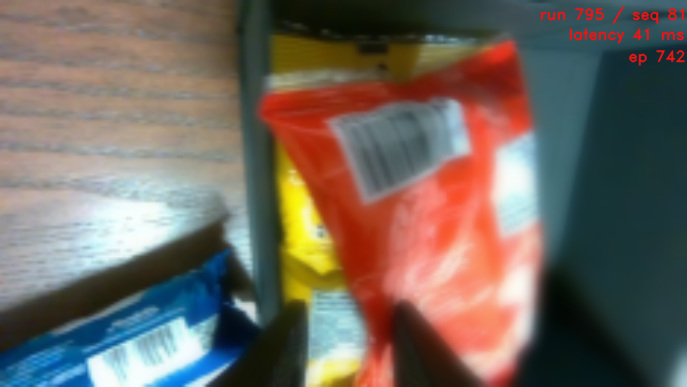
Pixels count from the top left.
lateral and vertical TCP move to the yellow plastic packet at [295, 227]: left by 1.8 cm, then up by 0.2 cm
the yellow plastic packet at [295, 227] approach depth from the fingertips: 4.4 cm
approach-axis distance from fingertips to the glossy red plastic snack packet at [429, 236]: 1.2 cm
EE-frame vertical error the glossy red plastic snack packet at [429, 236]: up by 1.8 cm
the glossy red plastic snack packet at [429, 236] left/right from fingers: right by 2.4 cm
